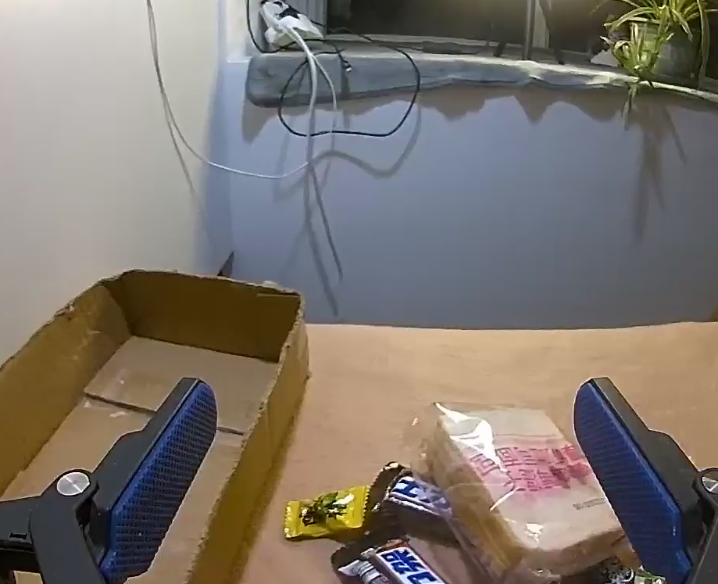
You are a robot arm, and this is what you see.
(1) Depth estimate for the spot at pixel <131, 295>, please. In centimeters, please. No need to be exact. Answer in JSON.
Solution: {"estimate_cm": 36}
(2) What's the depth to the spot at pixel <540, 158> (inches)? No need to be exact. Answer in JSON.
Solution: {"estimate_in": 28}
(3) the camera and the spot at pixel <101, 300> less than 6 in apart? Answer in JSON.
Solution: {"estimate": false}
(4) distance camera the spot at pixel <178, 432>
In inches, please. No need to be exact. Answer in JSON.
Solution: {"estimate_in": 4}
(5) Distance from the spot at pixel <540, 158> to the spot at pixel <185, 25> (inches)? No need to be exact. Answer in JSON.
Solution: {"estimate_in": 22}
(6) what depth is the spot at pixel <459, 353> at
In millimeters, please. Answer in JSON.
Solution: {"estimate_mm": 365}
